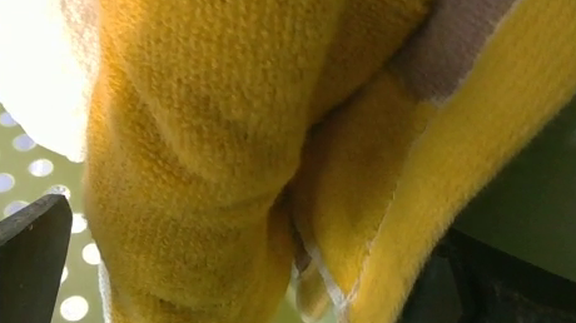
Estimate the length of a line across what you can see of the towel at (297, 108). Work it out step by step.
Real span ~ 8.3 cm
Edge pixels: (89, 108), (559, 108)
Span in pixels = 559 - 89 = 470 px
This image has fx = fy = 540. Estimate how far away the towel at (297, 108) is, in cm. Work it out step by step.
Depth = focal length * real span / span in pixels = 540 * 8.3 / 470 = 9.5 cm
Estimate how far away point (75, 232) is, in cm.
19.5
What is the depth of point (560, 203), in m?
0.110
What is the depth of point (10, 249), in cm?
10.8
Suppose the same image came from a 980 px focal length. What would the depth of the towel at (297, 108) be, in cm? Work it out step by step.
Depth = focal length * real span / span in pixels = 980 * 8.3 / 470 = 17.3 cm
